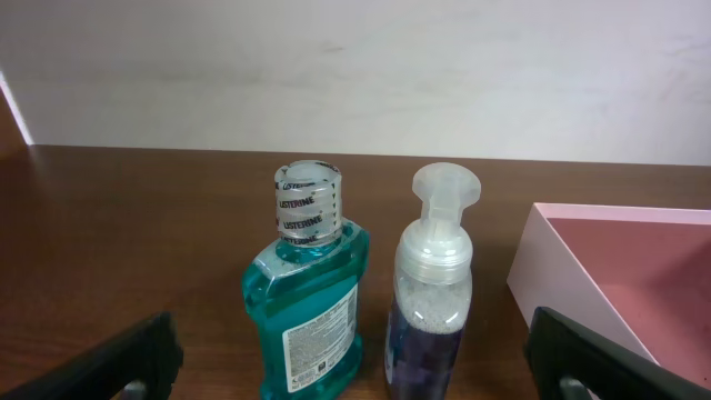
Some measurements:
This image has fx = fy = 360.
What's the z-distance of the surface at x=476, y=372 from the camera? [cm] 27.0 centimeters
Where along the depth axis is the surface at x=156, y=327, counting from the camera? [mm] 84 millimeters
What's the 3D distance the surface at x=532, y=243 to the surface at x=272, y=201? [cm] 31.2 centimeters
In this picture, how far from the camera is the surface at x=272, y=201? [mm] 476 millimeters
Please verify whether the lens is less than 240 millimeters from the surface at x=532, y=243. No
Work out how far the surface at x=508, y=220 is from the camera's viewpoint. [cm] 45.5 centimeters
